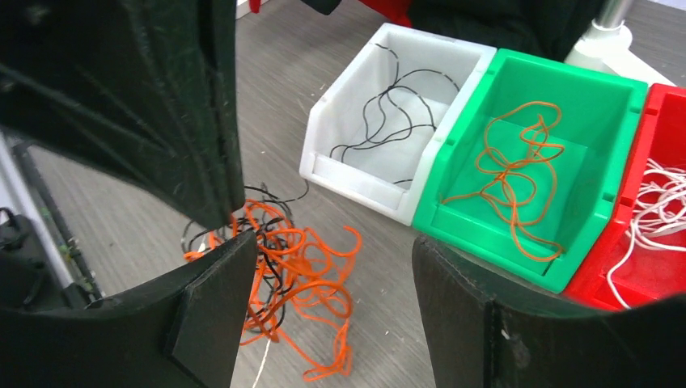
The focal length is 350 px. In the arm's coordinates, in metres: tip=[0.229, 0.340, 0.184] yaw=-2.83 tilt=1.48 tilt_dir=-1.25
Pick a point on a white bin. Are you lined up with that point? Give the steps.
White bin: pixel (365, 178)
Spot straight below the gripper: (364, 335)
Offset right in the image ≈ 0.011 m
Offset up in the image ≈ 0.122 m
Image right, in the arm's axes = (cos(yaw), sin(yaw)) = (cos(-2.83), sin(-2.83)) = (-0.952, -0.307)
Image up, in the arm's axes = (-sin(yaw), cos(yaw)) = (0.307, -0.952)
Move = offset right × image right + offset up × image up = 0.011 × (-0.952, -0.307) + 0.122 × (0.307, -0.952) = (0.027, -0.120) m
Goal = tip + move = (0.229, 0.340) + (0.027, -0.120) = (0.256, 0.220) m
Length of the move = √(0.027² + (-0.120)²) = 0.123 m
Lined up (within 0.02 m)? 0.123 ≥ 0.02, so no
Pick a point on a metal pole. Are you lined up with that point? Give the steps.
Metal pole: pixel (613, 22)
Spot straight below the gripper: (364, 335)
Offset right in the image ≈ 0.270 m
Offset up in the image ≈ 0.270 m
Image right, in the arm's axes = (cos(yaw), sin(yaw)) = (cos(-2.83), sin(-2.83)) = (-0.952, -0.307)
Image up, in the arm's axes = (-sin(yaw), cos(yaw)) = (0.307, -0.952)
Move = offset right × image right + offset up × image up = 0.270 × (-0.952, -0.307) + 0.270 × (0.307, -0.952) = (-0.174, -0.340) m
Goal = tip + move = (0.229, 0.340) + (-0.174, -0.340) = (0.055, 0.000) m
Length of the move = √((-0.174)² + (-0.340)²) = 0.382 m
Lined up (within 0.02 m)? 0.382 ≥ 0.02, so no
